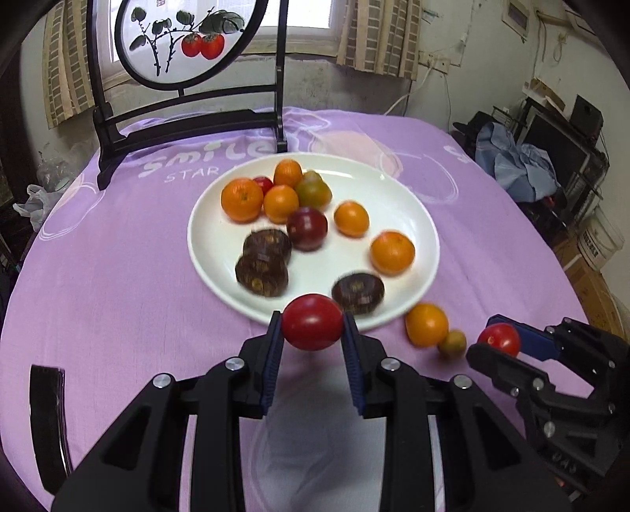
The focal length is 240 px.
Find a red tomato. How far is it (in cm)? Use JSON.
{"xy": [312, 322], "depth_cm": 10.6}
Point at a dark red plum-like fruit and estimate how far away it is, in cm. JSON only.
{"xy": [306, 228], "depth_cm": 21.6}
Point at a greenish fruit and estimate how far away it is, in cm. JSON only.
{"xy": [313, 193], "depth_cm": 25.4}
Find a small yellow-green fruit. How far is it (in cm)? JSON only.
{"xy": [452, 344], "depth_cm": 17.1}
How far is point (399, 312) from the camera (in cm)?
16.7
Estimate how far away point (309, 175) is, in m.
0.271
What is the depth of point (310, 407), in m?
0.153
